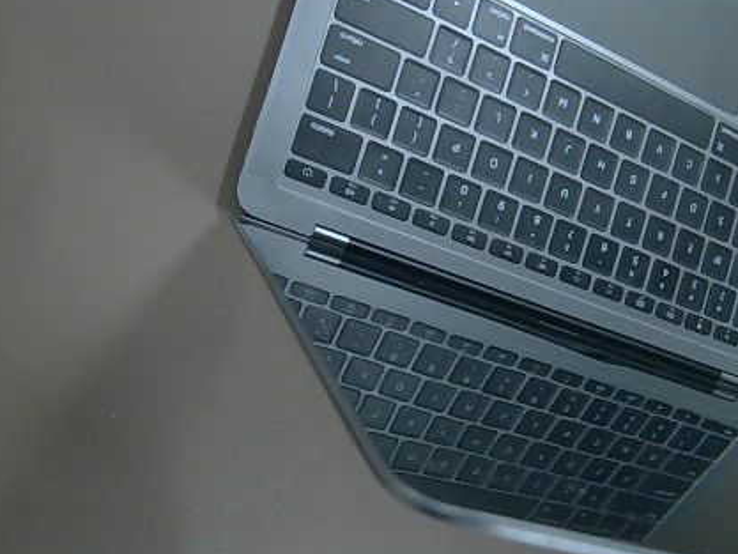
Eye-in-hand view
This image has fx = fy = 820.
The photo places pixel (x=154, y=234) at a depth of 12in.
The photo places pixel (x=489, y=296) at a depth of 14in.
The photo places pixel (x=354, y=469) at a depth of 13in.
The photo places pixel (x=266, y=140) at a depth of 12in.
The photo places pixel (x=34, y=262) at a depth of 12in.
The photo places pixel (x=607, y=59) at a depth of 15in.
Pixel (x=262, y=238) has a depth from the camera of 12in.
